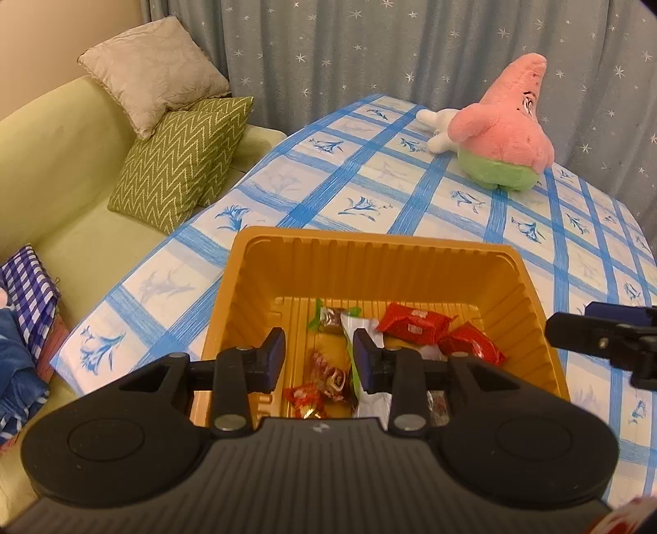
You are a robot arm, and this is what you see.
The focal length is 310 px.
Question: I need to know: is the spot at pixel x=525, y=428 nearer the camera than the orange plastic tray @ x=370, y=255 is? Yes or no?
Answer: yes

Question: Which lies at a shorter distance from the camera: the spot at pixel x=108, y=133 or the spot at pixel x=332, y=168?
Answer: the spot at pixel x=332, y=168

Question: Tell me how far into the scene the spot at pixel x=105, y=222 sits, measured from the camera. A rough figure will do. Write numbers in words.
Answer: eight hundred twenty-seven millimetres

Question: What depth would a depth sensor at the camera report for the spot at pixel x=506, y=92? A rough figure will do. Write numbers in words.
Answer: three hundred sixty millimetres

